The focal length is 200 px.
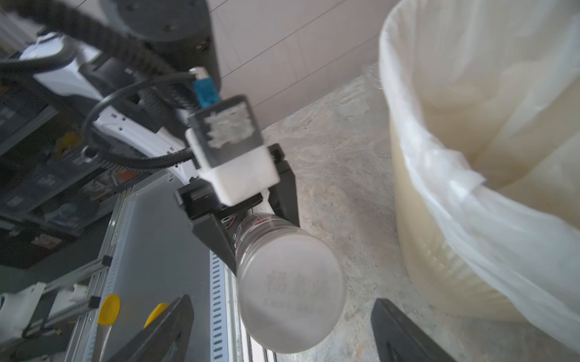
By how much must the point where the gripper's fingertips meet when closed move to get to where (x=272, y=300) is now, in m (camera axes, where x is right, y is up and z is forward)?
(-0.005, -0.002, 0.010)

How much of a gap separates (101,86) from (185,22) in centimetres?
11.9

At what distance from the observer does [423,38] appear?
20.2 centimetres

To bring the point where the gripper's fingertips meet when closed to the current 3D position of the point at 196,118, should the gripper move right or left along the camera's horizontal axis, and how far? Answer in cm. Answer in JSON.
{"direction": "left", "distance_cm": 4.0}

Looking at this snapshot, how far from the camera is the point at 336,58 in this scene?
641 mm

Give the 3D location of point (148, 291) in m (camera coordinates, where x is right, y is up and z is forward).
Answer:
(-0.347, -0.242, 0.530)

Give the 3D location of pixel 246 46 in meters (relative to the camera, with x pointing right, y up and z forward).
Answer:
(-0.101, 0.399, 0.598)

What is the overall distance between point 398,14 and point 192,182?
0.754ft

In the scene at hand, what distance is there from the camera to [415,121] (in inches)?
4.46

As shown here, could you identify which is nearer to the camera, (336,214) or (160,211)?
(336,214)

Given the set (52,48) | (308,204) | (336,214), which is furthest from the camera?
(308,204)

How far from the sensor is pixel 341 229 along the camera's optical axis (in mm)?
419

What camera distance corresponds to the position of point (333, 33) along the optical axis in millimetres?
591

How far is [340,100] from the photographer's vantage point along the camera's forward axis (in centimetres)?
63.1

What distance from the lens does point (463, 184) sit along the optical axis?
0.281 ft

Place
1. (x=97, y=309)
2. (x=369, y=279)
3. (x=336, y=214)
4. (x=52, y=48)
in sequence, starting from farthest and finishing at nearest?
(x=97, y=309), (x=336, y=214), (x=369, y=279), (x=52, y=48)

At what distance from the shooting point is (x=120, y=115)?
0.220 metres

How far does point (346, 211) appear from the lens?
1.429ft

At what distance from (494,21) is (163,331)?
0.332 meters

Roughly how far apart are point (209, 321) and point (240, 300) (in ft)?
1.298

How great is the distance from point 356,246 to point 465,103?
25.8 cm

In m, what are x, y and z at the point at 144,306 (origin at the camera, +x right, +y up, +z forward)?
(-0.343, -0.267, 0.509)

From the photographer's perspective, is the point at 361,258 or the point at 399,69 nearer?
the point at 399,69

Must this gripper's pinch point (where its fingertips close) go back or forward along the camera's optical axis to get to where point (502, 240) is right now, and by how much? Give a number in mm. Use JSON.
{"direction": "back", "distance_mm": 17}

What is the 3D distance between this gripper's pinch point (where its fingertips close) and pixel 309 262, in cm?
2.5

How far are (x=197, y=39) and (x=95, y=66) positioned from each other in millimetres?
132
